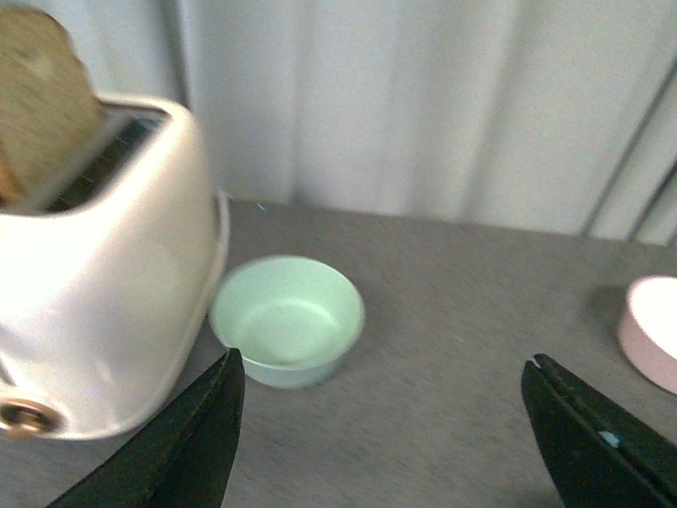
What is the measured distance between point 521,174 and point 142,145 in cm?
39.4

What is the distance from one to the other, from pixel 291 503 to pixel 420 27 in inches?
15.97

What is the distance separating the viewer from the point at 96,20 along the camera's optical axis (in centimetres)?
42.1

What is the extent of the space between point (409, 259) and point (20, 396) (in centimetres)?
37.3

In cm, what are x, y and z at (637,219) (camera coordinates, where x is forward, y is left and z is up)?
(56.1, -36.3, 4.2)

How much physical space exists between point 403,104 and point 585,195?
23.7 cm

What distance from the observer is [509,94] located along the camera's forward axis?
1.528ft

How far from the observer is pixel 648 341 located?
1.300 ft

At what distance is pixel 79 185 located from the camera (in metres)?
0.290

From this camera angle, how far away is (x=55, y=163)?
0.994 feet

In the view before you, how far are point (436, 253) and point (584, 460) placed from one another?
46.2 centimetres

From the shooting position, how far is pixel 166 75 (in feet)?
1.506

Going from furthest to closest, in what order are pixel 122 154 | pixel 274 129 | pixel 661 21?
pixel 274 129 > pixel 661 21 > pixel 122 154

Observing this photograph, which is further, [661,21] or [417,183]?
[417,183]

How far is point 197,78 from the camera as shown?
17.80 inches

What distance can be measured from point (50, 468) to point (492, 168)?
1.602 feet

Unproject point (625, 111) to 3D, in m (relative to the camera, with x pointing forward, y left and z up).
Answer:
(0.456, -0.281, 0.140)

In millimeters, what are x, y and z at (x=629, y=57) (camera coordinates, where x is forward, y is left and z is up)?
(426, -266, 179)

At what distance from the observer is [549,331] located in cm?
45.1

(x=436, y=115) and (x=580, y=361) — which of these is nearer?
(x=580, y=361)

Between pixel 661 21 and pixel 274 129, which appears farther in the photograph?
pixel 274 129

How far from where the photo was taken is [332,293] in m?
0.416

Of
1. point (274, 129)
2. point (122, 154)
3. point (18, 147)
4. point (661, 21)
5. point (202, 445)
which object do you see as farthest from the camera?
point (274, 129)
